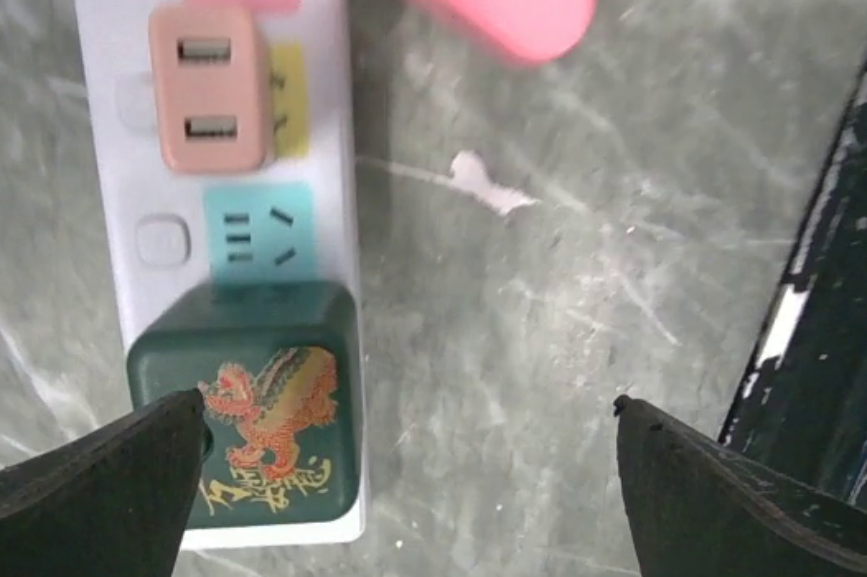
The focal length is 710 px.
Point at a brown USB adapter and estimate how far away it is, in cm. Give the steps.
Position in the image: (208, 42)
Edges: (207, 6), (215, 171)
Span in the image = √((215 − 207)² + (171 − 6)²) = 165 px
Physical span ≈ 3.9 cm
Depth = focal length × physical span ÷ span in the image = 710 × 3.9 ÷ 165 = 16.8 cm
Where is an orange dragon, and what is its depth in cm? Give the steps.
Position in the image: (276, 403)
Edges: (265, 367), (290, 473)
Span in the image = √((290 − 265)² + (473 − 367)²) = 109 px
Physical span ≈ 2.9 cm
Depth = focal length × physical span ÷ span in the image = 710 × 2.9 ÷ 109 = 18.9 cm
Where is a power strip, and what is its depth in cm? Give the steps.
Position in the image: (231, 246)
Edges: (109, 239), (356, 224)
Span in the image = √((356 − 109)² + (239 − 224)²) = 247 px
Physical span ≈ 7.9 cm
Depth = focal length × physical span ÷ span in the image = 710 × 7.9 ÷ 247 = 22.7 cm
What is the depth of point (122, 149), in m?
0.218
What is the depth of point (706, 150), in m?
0.260
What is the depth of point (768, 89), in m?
0.255
